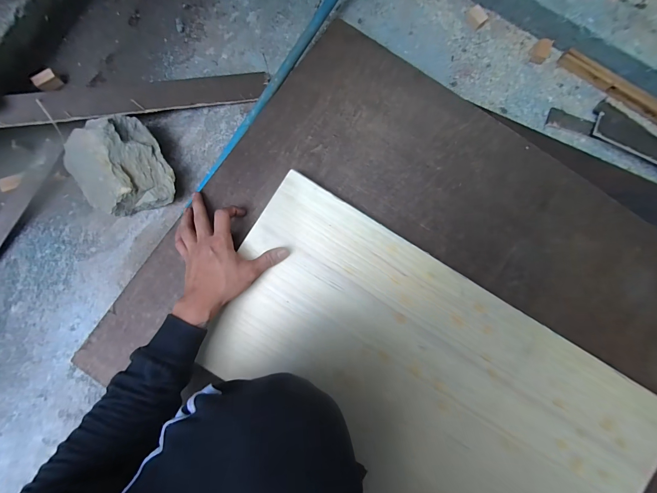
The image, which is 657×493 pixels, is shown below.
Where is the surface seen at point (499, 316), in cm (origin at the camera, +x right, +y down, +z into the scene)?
(26.9, 11.0, 43.8)

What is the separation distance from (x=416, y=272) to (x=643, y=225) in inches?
15.18

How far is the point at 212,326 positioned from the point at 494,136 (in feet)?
1.857

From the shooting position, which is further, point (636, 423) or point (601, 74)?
point (601, 74)

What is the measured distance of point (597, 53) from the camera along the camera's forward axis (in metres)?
0.555

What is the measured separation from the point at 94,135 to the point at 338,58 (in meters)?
0.447

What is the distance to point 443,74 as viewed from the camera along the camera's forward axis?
23.17 inches

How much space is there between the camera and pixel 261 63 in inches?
23.14

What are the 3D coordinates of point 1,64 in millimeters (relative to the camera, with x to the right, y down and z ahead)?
(-591, -328, 503)

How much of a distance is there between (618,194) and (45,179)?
4.109 feet

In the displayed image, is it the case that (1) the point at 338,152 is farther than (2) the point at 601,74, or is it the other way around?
(2) the point at 601,74

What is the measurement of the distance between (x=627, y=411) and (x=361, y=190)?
0.544m

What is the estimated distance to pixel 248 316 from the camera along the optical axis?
43.9 centimetres

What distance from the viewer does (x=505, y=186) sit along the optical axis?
0.473m

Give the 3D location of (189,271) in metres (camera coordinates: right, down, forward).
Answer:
(-0.204, 0.036, 0.409)

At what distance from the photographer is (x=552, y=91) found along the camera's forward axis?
0.589 metres

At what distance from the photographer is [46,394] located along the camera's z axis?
539 millimetres

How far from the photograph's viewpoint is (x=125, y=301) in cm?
45.6

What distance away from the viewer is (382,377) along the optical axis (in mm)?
439

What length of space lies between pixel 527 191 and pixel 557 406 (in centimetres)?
34.6

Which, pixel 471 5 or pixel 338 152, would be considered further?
pixel 471 5
